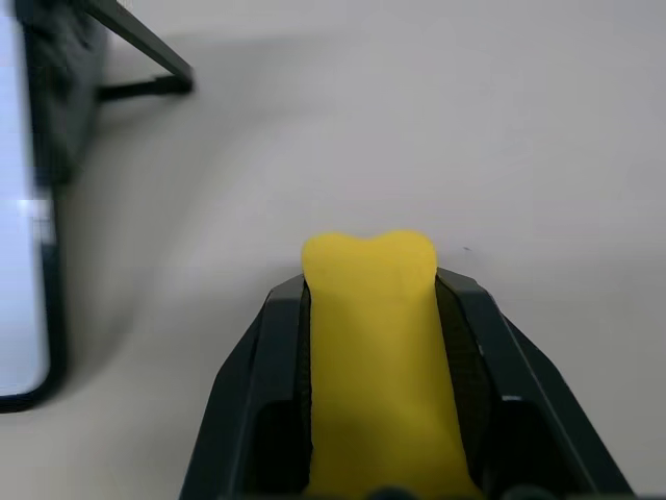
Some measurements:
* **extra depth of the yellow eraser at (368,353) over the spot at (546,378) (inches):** 0.8
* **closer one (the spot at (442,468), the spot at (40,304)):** spot at (442,468)
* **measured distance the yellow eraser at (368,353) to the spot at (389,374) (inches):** 0.2
